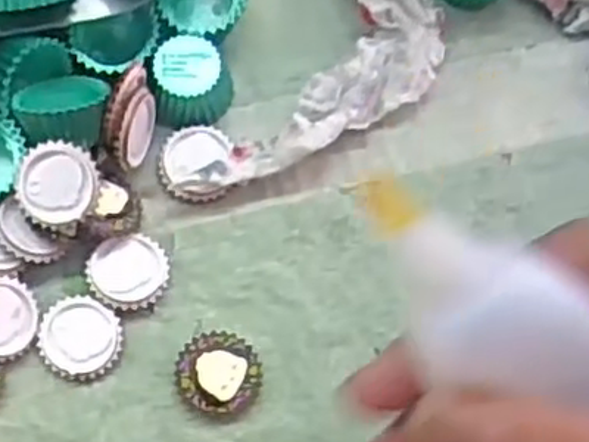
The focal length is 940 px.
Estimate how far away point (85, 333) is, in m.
0.31
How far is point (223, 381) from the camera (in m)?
0.31
